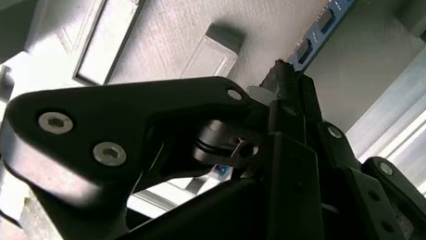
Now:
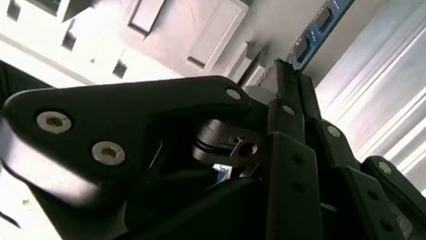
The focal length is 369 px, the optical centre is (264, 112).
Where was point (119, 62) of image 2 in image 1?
hidden
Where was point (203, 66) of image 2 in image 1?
hidden
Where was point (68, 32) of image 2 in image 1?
[4, 77]
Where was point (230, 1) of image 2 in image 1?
[211, 48]
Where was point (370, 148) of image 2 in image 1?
hidden
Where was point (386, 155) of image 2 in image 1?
hidden
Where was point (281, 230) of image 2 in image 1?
on the gripper
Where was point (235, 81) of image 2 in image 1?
hidden
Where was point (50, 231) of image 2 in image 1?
on the gripper
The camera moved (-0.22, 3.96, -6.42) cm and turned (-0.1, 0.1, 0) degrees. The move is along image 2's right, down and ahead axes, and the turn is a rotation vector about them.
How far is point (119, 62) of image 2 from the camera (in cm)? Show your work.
In image 1: hidden, so can't triangulate
Depth ≈ 27.2 cm
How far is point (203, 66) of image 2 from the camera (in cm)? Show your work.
In image 1: hidden, so can't triangulate
Depth ≈ 25.1 cm
